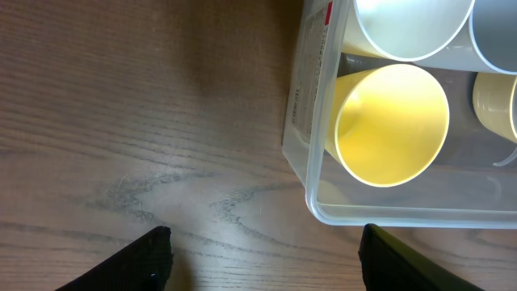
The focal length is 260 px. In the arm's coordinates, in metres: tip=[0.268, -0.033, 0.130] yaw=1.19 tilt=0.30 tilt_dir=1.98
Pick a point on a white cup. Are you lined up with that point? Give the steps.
White cup: at (397, 29)
Spot straight below the gripper: (225, 144)
Gap right in the picture ≈ 0.096 m
Gap up in the picture ≈ 0.086 m
Picture right, in the arm's axes = (cos(yaw), sin(yaw)) = (cos(1.19), sin(1.19)) = (0.372, 0.928)
Picture up, in the arm's axes = (-sin(yaw), cos(yaw)) = (-0.928, 0.372)
Move = gap right × picture right + gap up × picture up = 0.096 × (0.372, 0.928) + 0.086 × (-0.928, 0.372) = (-0.044, 0.121) m
Target = tip + move = (0.268, -0.033) + (-0.044, 0.121) = (0.224, 0.088) m
Length of the move = √((-0.044)² + 0.121²) = 0.129 m
Lined up (within 0.02 m)? 0.129 ≥ 0.02, so no
